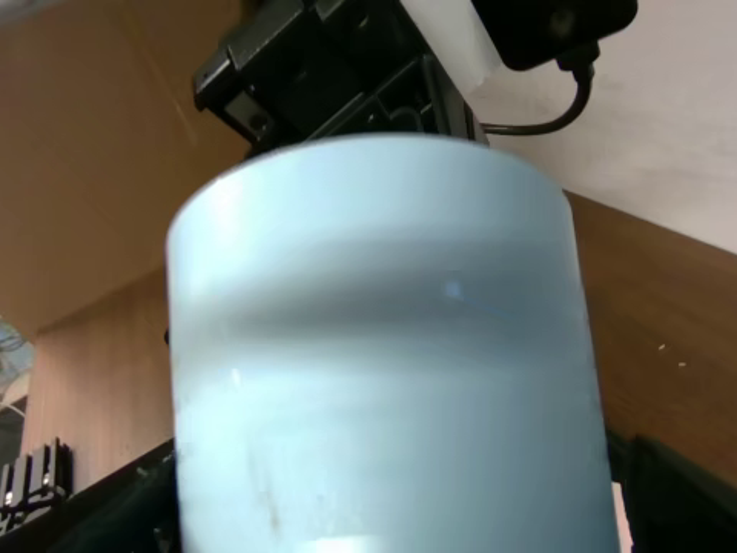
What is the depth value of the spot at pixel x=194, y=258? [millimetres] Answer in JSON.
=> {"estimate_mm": 77}
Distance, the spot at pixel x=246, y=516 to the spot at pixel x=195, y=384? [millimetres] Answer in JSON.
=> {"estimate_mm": 20}
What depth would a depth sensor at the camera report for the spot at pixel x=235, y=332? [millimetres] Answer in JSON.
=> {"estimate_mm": 70}
